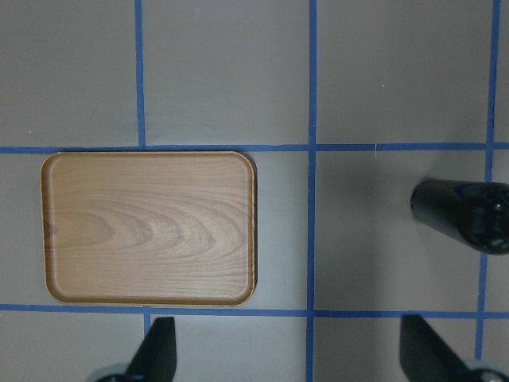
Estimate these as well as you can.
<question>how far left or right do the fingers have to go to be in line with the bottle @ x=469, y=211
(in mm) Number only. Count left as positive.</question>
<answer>-198</answer>
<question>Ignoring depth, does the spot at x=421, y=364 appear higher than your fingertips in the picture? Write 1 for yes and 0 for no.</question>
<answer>0</answer>
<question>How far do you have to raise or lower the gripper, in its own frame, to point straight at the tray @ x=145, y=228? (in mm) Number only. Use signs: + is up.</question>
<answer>-36</answer>
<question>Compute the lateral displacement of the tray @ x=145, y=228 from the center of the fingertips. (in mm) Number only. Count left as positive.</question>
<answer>174</answer>
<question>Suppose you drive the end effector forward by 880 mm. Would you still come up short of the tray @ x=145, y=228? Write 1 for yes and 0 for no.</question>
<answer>0</answer>
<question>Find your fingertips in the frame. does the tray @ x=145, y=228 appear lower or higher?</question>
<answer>higher</answer>
